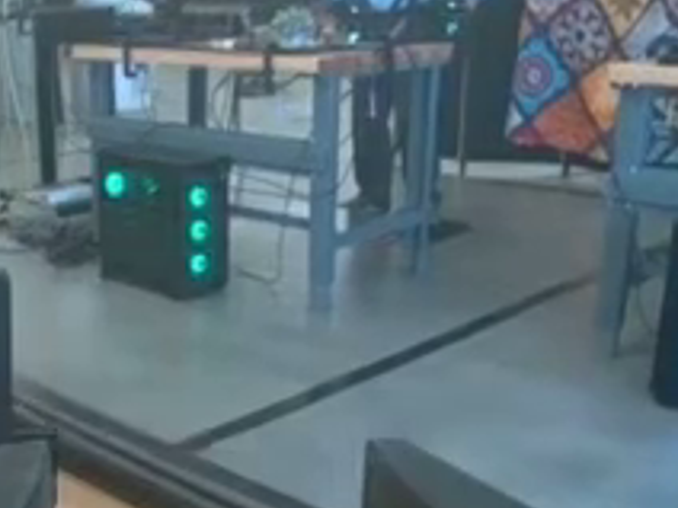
Operator: Find the real distance, not the image one, between pixel (x=177, y=353) and pixel (x=164, y=135). (in metres)
Robot: approximately 1.14 meters
Operator: Looking at this photo, what's the depth of pixel (x=177, y=353)? (in metres)
Robot: approximately 3.30 meters
Operator: Where along the depth axis is pixel (x=164, y=135), counting from the camera? (in metres)
Robot: approximately 4.09 meters
Operator: checking depth order, pixel (x=638, y=68) or pixel (x=346, y=100) nearer the camera?
Robot: pixel (x=638, y=68)
Operator: Is pixel (x=391, y=132) out past 2 meters from the camera? (yes/no)
Robot: yes
